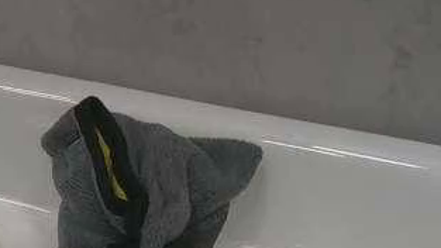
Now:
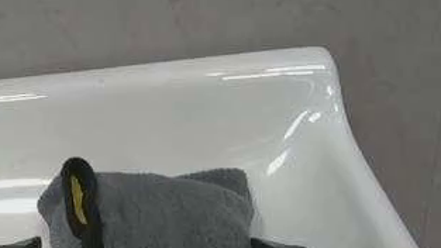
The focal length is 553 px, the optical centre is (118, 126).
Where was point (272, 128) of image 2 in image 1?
out of view
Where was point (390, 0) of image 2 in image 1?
out of view
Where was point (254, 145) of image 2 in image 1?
out of view
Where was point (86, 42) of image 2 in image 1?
[276, 83]
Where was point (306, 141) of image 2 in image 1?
out of view
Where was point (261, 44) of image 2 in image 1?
out of view
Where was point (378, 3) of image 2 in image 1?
out of view
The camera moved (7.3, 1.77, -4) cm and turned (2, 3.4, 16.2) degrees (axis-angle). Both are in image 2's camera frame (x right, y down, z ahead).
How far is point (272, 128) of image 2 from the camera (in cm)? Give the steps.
Match in image 1: out of view, so can't triangulate
Depth ≈ 29.3 cm
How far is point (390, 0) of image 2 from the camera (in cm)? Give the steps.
Match in image 1: out of view, so can't triangulate
Depth ≈ 30.3 cm
